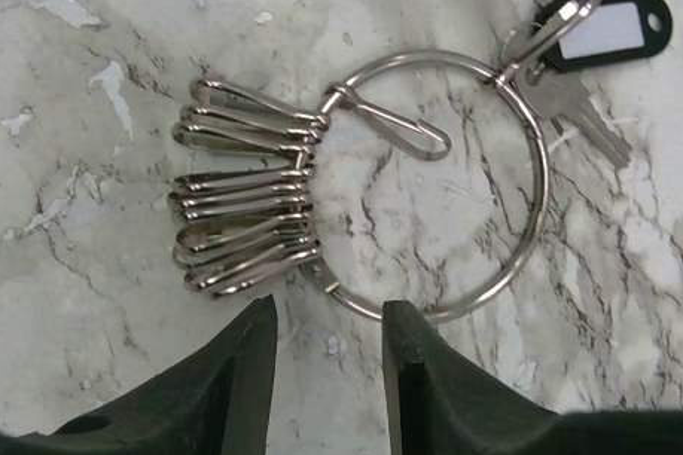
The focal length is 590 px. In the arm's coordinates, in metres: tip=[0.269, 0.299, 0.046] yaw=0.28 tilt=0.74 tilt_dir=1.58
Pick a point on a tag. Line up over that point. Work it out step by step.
Tag: pixel (631, 23)
Spot straight below the gripper: (309, 282)
Gap right in the image ≈ 0.102 m
Gap up in the image ≈ 0.077 m
Image right, in the arm's axes = (cos(yaw), sin(yaw)) = (cos(0.28), sin(0.28)) = (0.961, 0.276)
Image up, in the arm's axes = (-sin(yaw), cos(yaw)) = (-0.276, 0.961)
Move = gap right * image right + gap up * image up = 0.102 * (0.961, 0.276) + 0.077 * (-0.276, 0.961) = (0.077, 0.102) m
Goal = tip + move = (0.269, 0.299) + (0.077, 0.102) = (0.346, 0.401) m
Length of the move = sqrt(0.077^2 + 0.102^2) = 0.128 m
Already lined up (within 0.02 m)? 0.128 >= 0.02, so no
